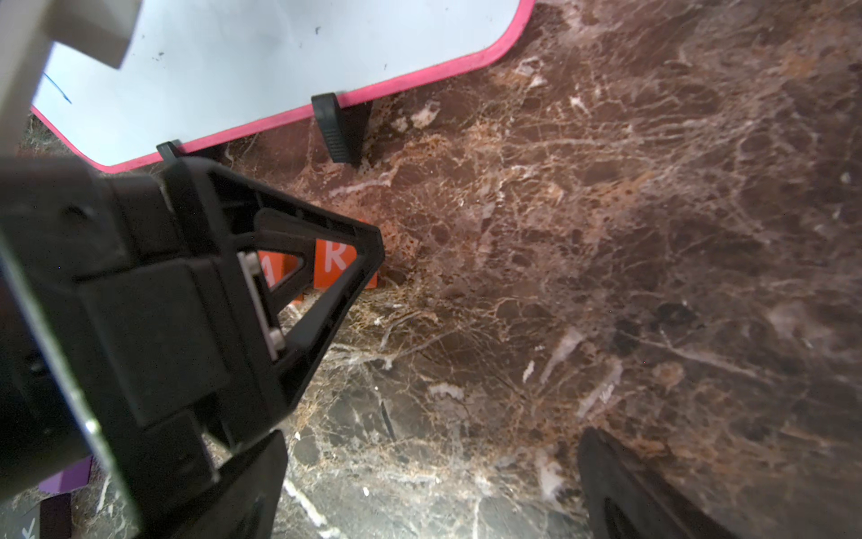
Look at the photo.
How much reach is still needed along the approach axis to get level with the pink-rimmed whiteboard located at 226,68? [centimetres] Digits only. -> 13.1
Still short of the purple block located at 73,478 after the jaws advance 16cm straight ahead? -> no
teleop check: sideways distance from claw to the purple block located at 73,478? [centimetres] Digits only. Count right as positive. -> -25.4
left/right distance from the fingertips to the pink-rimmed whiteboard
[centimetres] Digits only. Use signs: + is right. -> -11.1
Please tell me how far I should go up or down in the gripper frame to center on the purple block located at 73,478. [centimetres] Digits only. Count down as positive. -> 12.8
